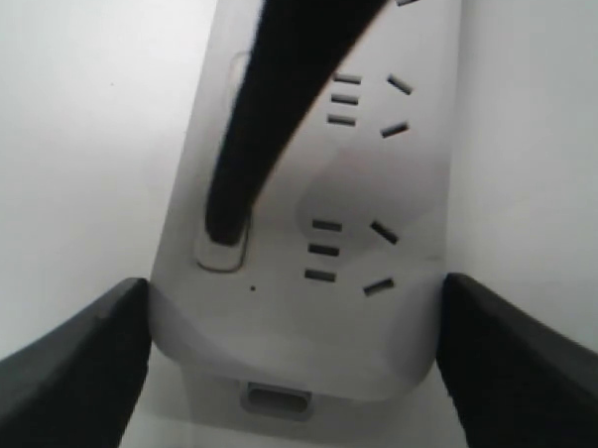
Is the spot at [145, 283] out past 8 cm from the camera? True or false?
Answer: true
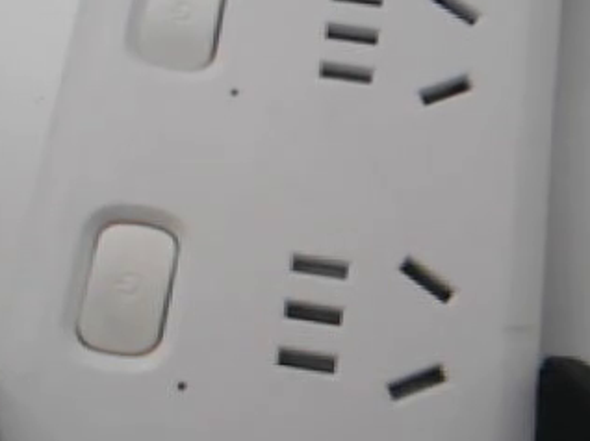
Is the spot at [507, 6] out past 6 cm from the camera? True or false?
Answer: true
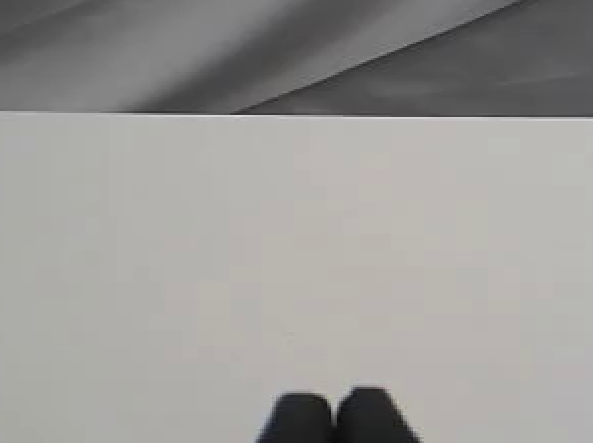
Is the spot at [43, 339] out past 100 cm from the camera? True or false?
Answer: false
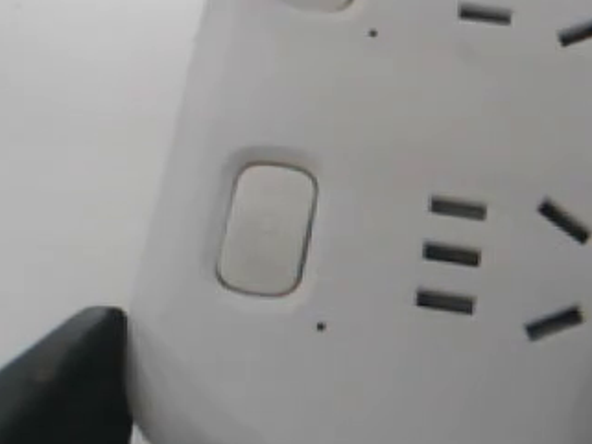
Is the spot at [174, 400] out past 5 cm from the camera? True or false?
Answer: true
